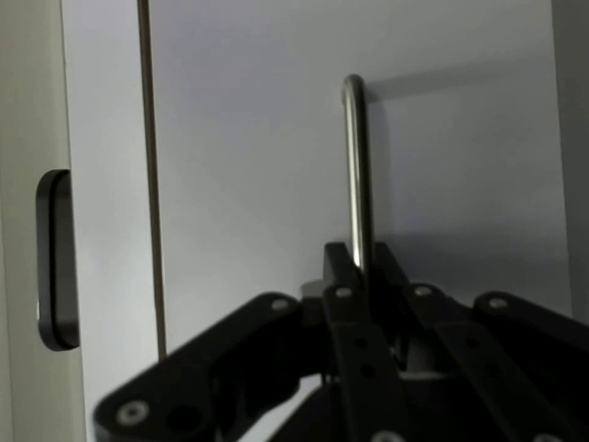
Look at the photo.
depth reading for the spot at (250, 211) (meters): 0.19
the metal handle located at (355, 165) distance from lens (meters): 0.17
closest between the spot at (44, 329) and the spot at (404, 66): spot at (404, 66)
the spot at (154, 419) depth estimate (meters): 0.08
depth reading for the spot at (229, 181) (meters): 0.19
the spot at (407, 226) depth estimate (meters): 0.18
the spot at (536, 249) distance from viewpoint (meters): 0.17
